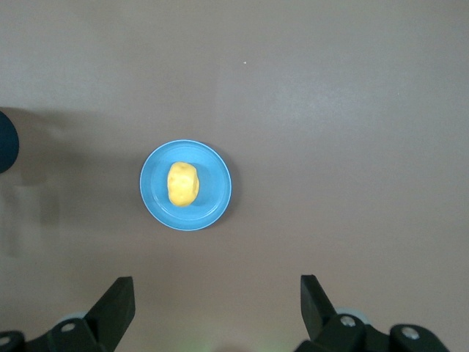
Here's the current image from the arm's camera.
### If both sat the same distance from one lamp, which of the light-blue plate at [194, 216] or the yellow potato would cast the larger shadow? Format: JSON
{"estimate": "the light-blue plate"}

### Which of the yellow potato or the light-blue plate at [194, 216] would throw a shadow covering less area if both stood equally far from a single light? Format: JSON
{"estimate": "the yellow potato"}

